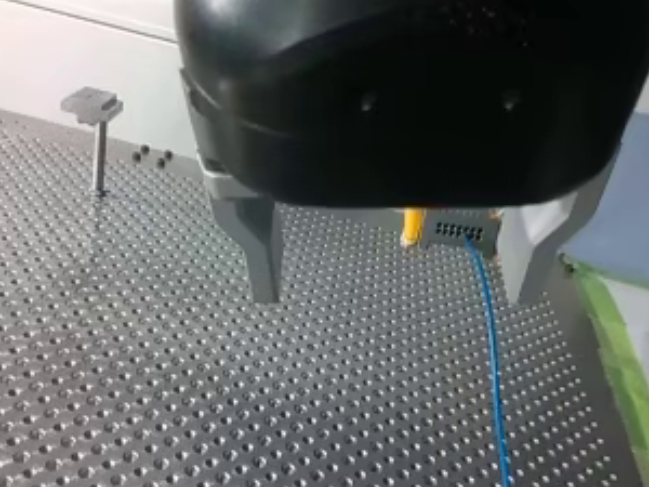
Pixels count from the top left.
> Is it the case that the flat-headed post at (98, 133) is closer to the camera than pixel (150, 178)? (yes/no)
yes
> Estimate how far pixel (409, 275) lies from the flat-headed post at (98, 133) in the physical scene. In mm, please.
356 mm or so.
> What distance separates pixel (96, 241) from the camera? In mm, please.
The depth is 634 mm.
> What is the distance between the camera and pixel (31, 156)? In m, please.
The camera is 0.755 m from pixel (31, 156).
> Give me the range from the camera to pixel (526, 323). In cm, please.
The camera is 68.3 cm from pixel (526, 323).
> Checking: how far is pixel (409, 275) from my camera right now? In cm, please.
Depth: 71.8 cm.
